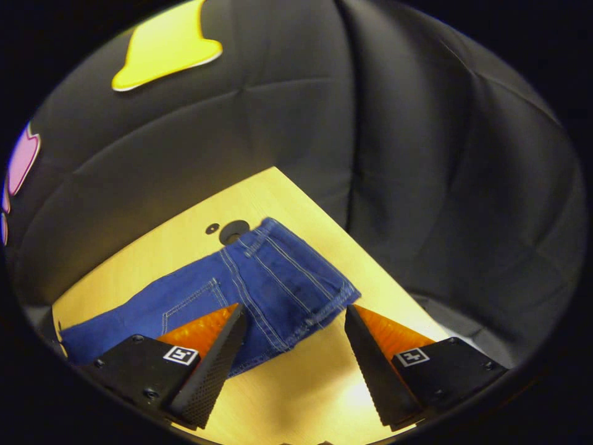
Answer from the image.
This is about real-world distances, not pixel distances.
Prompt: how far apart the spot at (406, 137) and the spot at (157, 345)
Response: 565 millimeters.

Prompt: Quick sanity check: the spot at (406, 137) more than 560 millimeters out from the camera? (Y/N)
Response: N.

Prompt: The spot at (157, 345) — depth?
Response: 53 millimeters.

